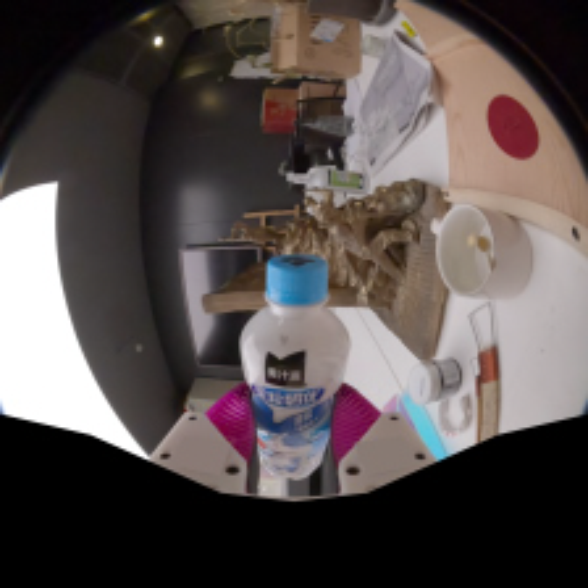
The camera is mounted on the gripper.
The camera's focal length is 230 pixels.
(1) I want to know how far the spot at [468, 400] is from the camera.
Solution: That's 0.7 ft.
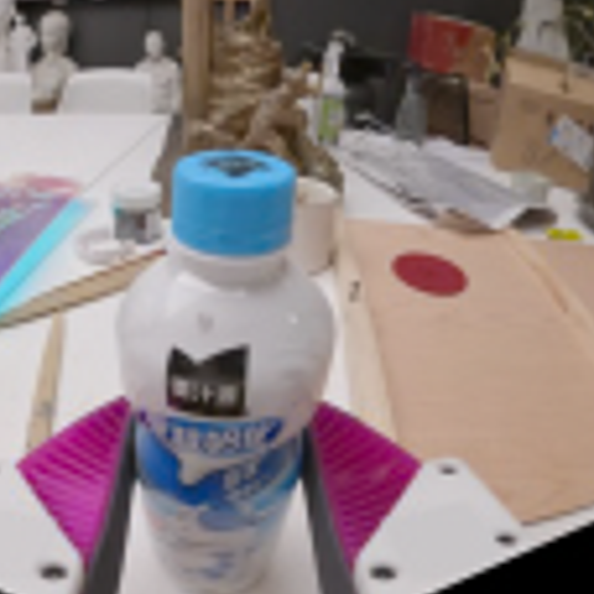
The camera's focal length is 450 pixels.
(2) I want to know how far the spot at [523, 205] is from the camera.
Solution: That's 2.2 ft.
